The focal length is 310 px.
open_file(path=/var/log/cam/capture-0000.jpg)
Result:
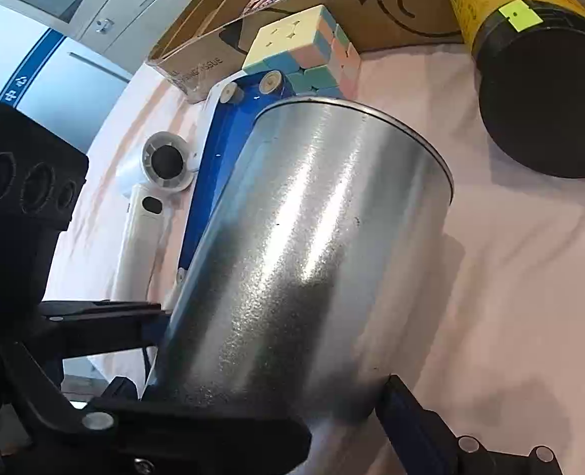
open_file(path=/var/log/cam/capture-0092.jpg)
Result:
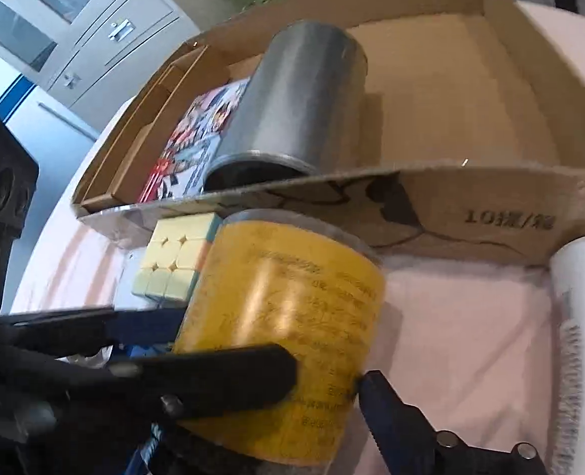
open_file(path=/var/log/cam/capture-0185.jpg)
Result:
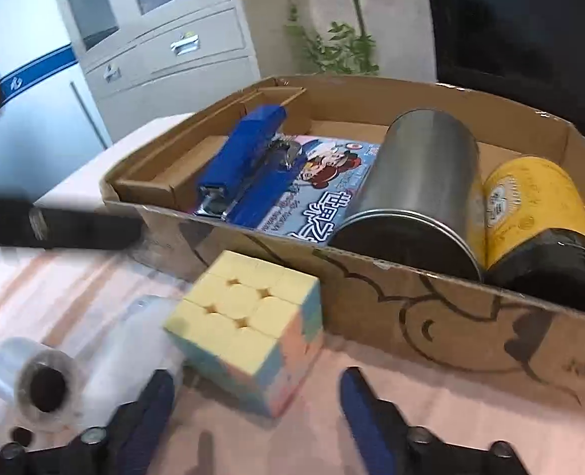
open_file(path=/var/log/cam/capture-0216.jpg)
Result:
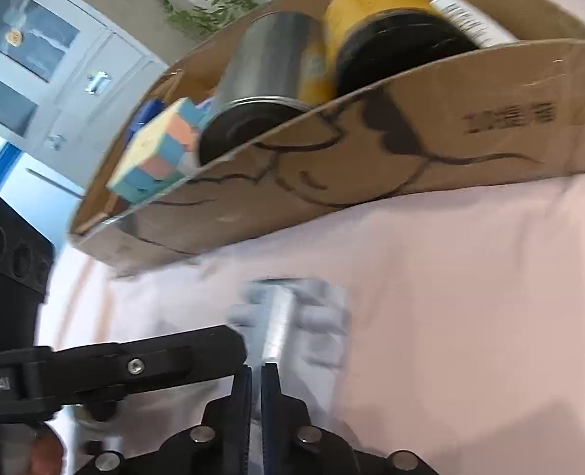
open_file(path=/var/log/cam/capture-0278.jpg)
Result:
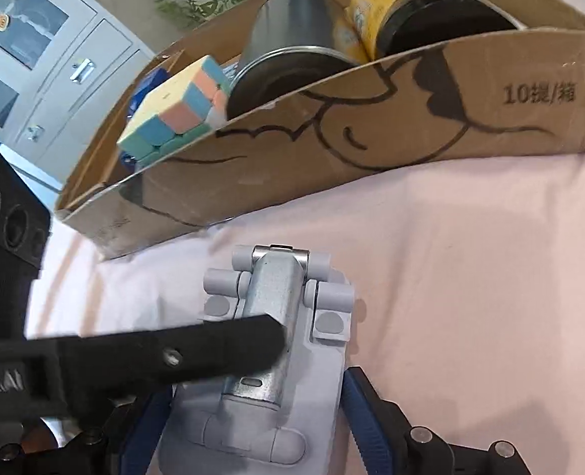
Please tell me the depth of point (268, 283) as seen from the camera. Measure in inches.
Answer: 4.5
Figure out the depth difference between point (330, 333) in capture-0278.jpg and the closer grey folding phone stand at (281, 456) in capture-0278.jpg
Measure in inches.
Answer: 1.1
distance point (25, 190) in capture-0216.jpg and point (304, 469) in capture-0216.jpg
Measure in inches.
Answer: 73.7
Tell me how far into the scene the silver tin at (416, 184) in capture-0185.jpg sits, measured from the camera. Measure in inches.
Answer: 6.0
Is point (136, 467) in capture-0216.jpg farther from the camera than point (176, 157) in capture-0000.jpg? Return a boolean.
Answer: False
